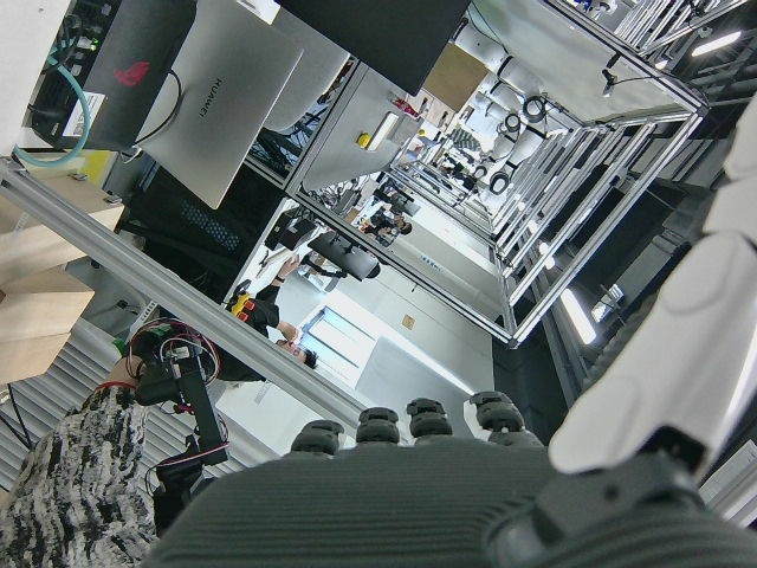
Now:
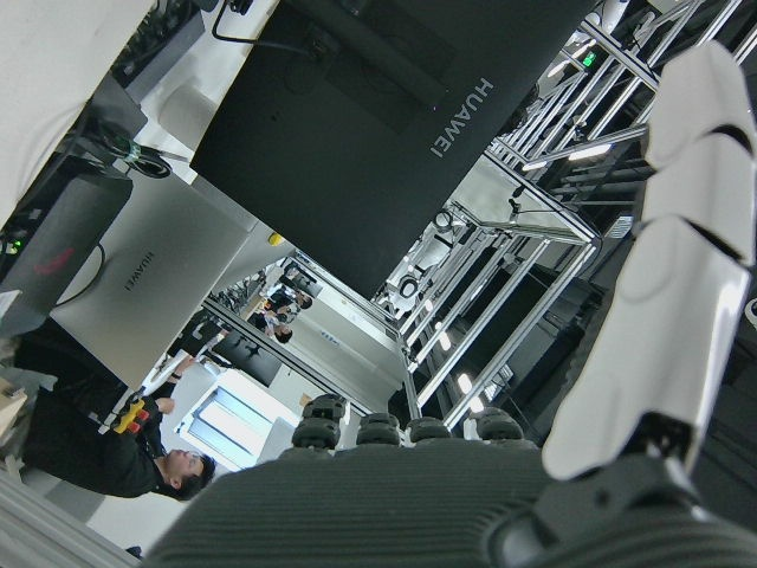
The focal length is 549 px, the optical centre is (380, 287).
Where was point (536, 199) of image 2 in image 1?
[633, 67]
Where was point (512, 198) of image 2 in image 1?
[606, 68]
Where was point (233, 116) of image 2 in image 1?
out of view
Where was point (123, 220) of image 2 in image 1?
[193, 51]
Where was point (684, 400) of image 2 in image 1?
on the gripper
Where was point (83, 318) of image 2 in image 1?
[168, 149]
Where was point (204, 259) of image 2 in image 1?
[263, 78]
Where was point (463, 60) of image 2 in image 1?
out of view
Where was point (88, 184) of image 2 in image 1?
out of view
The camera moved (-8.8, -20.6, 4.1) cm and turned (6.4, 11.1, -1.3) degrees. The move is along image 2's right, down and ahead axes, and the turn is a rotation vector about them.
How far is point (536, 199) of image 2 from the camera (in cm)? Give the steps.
Same point in image 1: (633, 67)
Lens distortion: small
With the camera's turn undone = (633, 67) rotated by (-6.4, -11.1, 1.3) degrees = (510, 151)
Disparity in y = 151 - 199 = -48 px
Pixels from centre = 151 - 287 = -136 px
Depth = (focal length × move down - pixels from centre × move ahead) / disparity = (549 × (-20.6) - (-136) × 4.1) / (-48) = (-11309.4 - (-557.6)) / (-48) = -10751.8 / (-48) = 224.0 cm
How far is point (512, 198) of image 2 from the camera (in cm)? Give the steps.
Same point in image 1: (606, 68)
Lens distortion: small
With the camera's turn undone = (606, 68) rotated by (-6.4, -11.1, 1.3) degrees = (488, 150)
Disparity in y = 150 - 198 = -48 px
Pixels from centre = 150 - 287 = -137 px
Depth = (focal length × move down - pixels from centre × move ahead) / disparity = (549 × (-20.6) - (-137) × 4.1) / (-48) = (-11309.4 - (-561.7)) / (-48) = -10747.7 / (-48) = 223.9 cm
